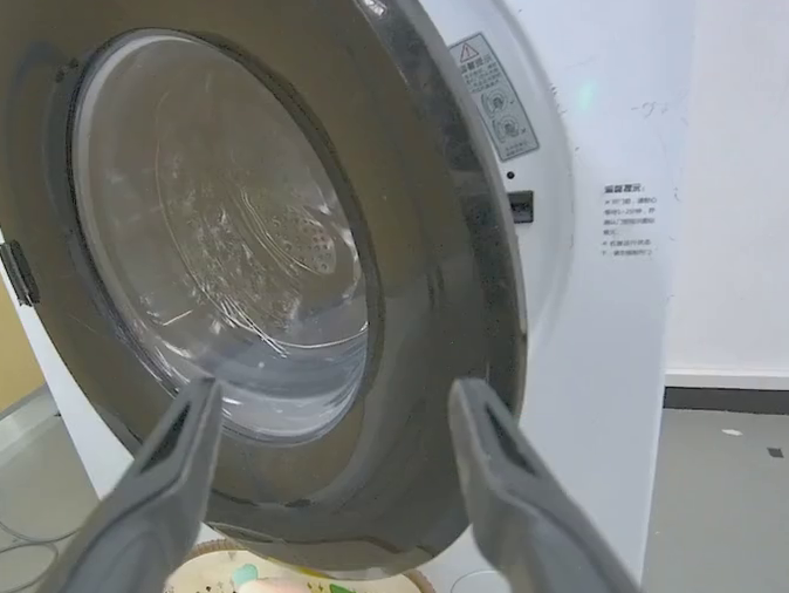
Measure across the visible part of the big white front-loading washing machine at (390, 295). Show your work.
Real size ≈ 54.8 cm
Edges: (12, 295), (669, 295)
Apparent size = 669 − 12 = 657 px
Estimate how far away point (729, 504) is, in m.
0.739
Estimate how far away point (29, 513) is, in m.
1.011
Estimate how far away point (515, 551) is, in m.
0.082
